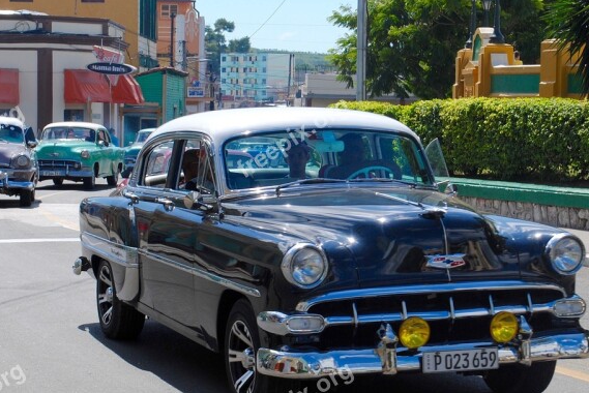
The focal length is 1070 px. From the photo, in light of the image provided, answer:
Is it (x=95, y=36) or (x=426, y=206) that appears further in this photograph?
(x=95, y=36)

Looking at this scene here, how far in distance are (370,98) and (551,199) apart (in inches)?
1377

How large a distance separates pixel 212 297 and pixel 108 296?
2.54 m

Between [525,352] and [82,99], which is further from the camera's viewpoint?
[82,99]

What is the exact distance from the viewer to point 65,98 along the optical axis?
45335 millimetres

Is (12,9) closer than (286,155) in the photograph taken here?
No

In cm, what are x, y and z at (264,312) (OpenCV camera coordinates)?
(-16, 61, 559)

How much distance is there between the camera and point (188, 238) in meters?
6.84

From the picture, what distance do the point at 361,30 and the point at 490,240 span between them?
2101 cm

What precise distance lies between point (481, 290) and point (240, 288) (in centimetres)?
132

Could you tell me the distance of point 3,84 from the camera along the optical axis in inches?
1751

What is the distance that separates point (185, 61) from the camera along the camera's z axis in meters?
78.5

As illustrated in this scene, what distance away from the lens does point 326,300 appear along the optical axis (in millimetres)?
5454

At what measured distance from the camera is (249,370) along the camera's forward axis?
6.01 metres

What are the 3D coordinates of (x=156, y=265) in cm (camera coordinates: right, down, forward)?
(-95, 47, 739)

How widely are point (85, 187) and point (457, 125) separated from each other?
11292 mm

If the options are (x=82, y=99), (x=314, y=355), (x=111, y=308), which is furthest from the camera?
(x=82, y=99)

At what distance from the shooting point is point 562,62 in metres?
22.5

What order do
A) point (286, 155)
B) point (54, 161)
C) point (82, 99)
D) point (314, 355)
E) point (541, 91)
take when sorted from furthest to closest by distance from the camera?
point (82, 99) → point (54, 161) → point (541, 91) → point (286, 155) → point (314, 355)

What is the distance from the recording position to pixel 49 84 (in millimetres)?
45248

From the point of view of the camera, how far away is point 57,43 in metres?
45.5

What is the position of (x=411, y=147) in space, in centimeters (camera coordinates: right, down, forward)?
(84, -35, 765)

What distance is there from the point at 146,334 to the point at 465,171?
14420 mm
